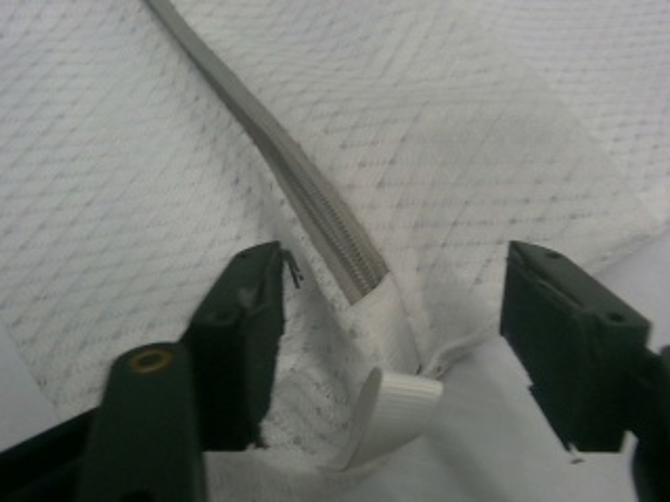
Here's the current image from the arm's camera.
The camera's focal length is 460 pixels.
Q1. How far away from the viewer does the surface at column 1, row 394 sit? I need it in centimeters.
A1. 11.9 centimeters

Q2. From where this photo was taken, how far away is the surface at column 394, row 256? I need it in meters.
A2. 0.116 meters

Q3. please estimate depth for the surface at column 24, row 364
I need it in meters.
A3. 0.122 meters

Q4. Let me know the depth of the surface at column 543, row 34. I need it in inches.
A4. 6.8 inches

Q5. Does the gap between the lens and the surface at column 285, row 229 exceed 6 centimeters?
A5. Yes

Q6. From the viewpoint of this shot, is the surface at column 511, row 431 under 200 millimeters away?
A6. Yes

